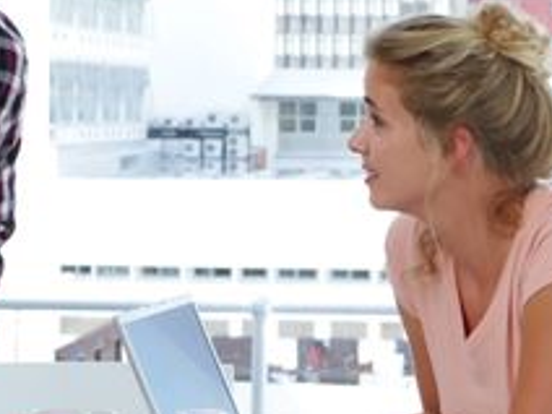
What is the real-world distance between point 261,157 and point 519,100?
198cm

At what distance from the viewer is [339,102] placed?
475cm

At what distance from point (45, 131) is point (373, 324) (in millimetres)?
887

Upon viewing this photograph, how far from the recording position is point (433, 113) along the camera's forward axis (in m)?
2.80

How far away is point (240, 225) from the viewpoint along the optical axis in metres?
4.77

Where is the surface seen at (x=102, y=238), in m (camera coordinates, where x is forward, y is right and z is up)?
(4.80, -0.41, -0.07)

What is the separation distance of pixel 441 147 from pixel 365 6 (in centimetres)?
198

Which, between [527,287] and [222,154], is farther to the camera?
[222,154]

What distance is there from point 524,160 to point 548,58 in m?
0.14

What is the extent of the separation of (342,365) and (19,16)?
112 centimetres

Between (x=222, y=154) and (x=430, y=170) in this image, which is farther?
(x=222, y=154)

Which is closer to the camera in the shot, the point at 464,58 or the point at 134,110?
the point at 464,58

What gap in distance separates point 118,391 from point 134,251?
1477 millimetres

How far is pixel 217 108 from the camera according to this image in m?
4.75

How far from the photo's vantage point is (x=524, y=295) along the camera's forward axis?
267 centimetres

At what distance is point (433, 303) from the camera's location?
9.34ft

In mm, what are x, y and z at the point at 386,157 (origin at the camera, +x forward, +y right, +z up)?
(2828, 151, 68)

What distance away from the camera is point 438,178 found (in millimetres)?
2812

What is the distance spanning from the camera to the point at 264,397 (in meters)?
4.74

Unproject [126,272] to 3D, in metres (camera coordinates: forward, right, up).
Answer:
(4.79, -0.35, -0.15)

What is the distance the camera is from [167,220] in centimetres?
477
